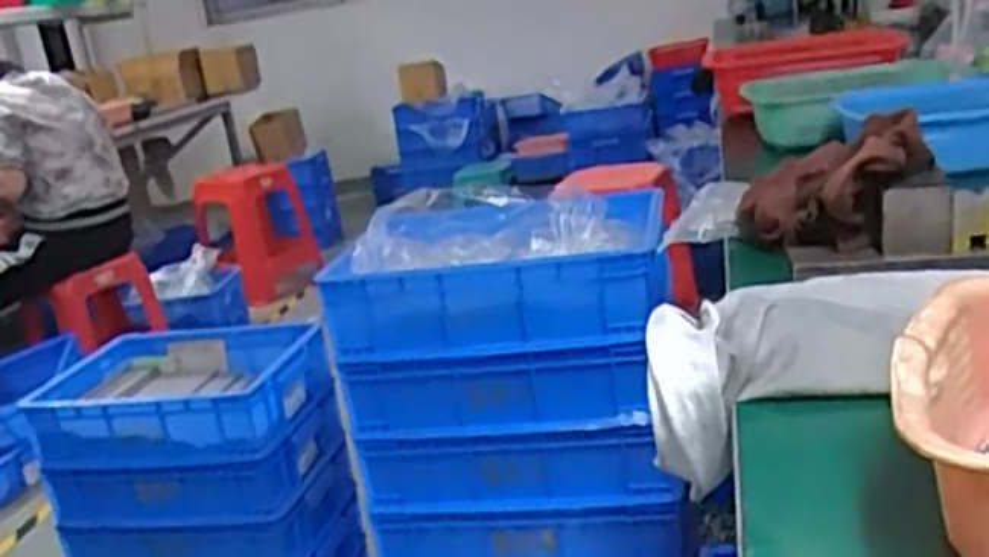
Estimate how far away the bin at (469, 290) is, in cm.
126.0
